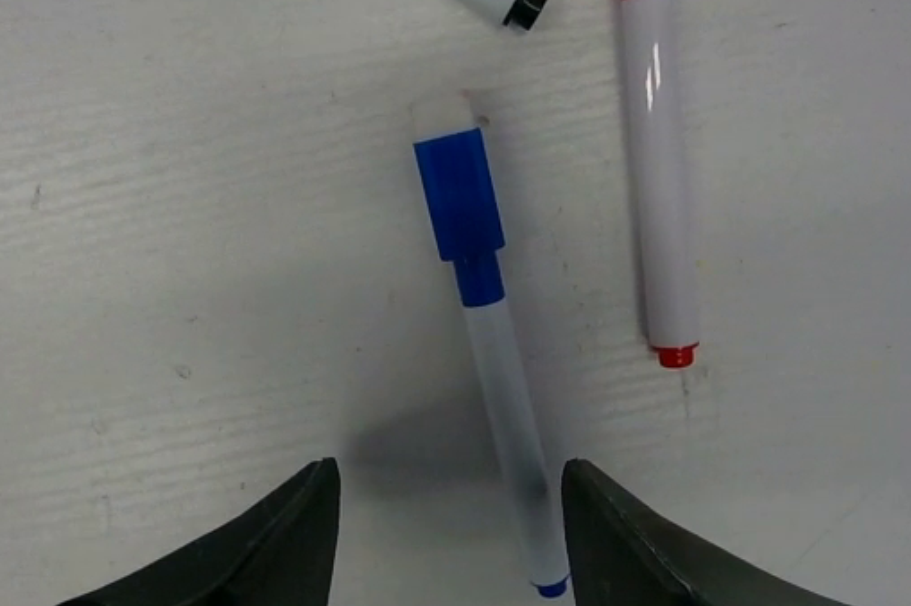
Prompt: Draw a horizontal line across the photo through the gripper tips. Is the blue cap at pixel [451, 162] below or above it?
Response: above

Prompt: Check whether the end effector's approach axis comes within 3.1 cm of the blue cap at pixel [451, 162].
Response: no

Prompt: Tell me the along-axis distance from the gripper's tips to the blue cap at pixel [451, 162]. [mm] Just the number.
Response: 29

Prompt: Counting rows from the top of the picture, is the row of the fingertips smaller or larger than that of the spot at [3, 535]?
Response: smaller

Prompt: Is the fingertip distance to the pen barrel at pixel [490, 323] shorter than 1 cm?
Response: no

